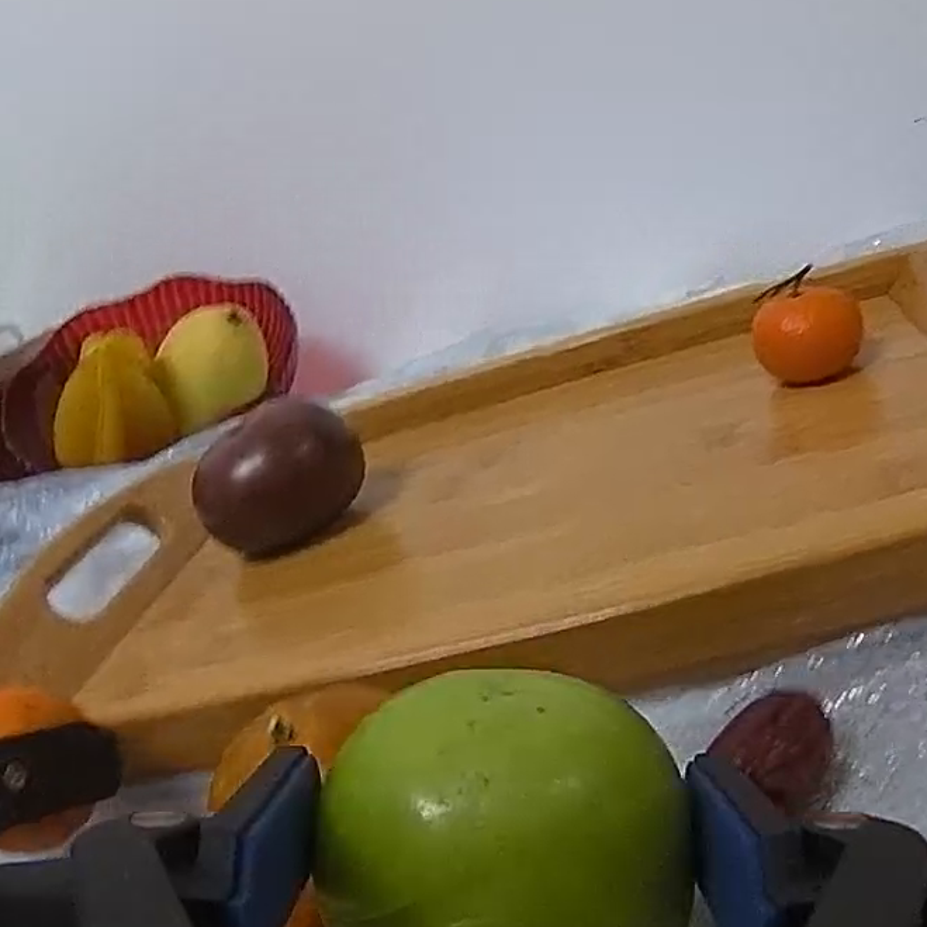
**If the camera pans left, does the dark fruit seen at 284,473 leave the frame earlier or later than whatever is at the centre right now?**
Later

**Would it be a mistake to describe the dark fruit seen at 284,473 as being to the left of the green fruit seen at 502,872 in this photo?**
No

